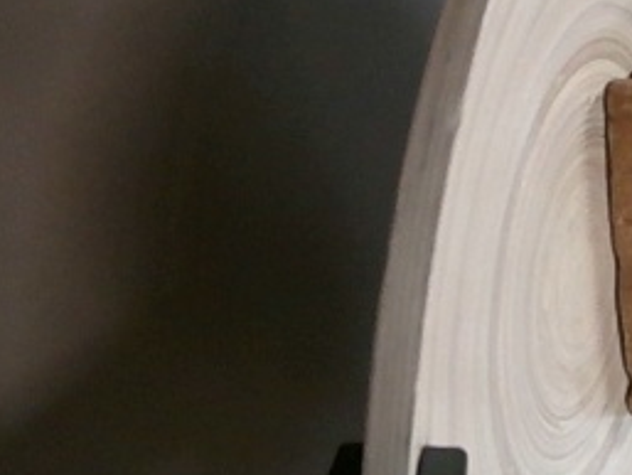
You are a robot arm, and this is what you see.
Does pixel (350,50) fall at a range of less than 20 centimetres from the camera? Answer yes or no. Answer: no
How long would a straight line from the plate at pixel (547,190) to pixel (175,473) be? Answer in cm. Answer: 10.6
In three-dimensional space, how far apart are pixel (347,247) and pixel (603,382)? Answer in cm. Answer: 8.5
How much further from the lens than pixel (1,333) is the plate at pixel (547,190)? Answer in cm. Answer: 3.9
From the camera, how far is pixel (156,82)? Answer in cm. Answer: 21.2
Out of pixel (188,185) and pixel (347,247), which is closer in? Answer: pixel (188,185)
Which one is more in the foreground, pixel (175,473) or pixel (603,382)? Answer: pixel (175,473)
